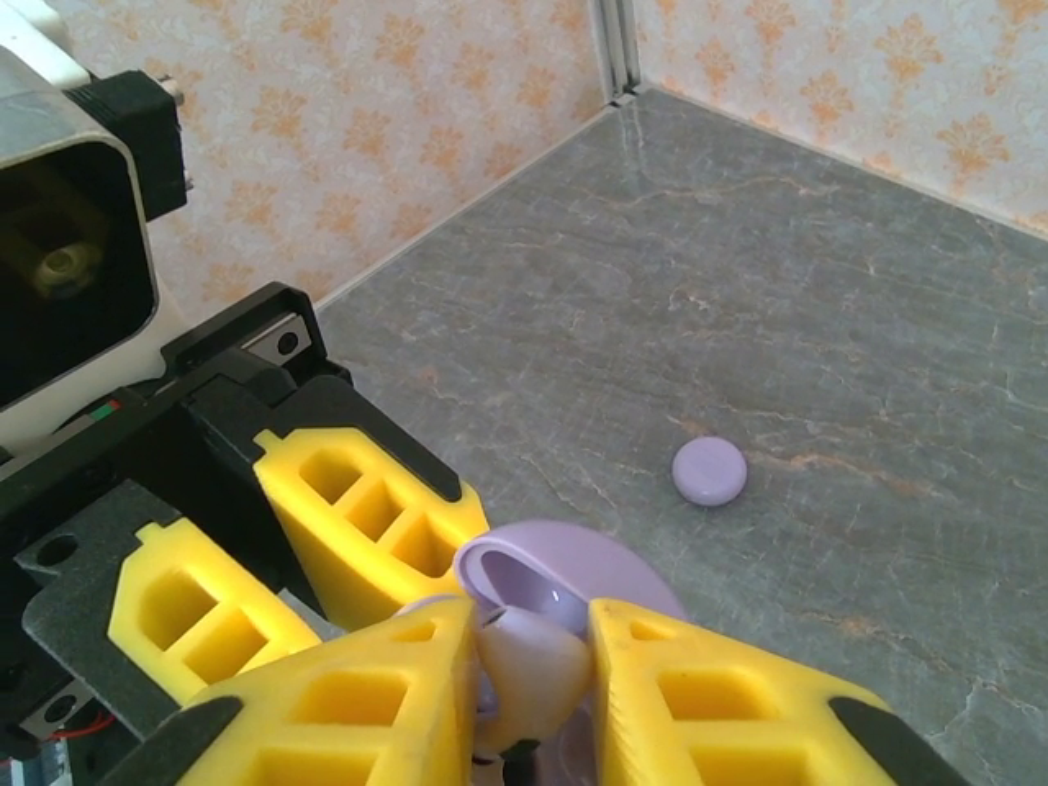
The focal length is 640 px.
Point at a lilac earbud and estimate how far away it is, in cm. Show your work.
Location: (536, 664)
Edges: (481, 682), (587, 684)
Apparent size = sqrt((587 - 481)^2 + (684 - 682)^2) = 106 px
Physical size ≈ 1.4 cm
Depth = focal length * physical size / apparent size = 640 * 1.4 / 106 = 8.5 cm
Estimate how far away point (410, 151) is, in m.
0.73
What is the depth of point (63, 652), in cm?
9.3
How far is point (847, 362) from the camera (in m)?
0.48
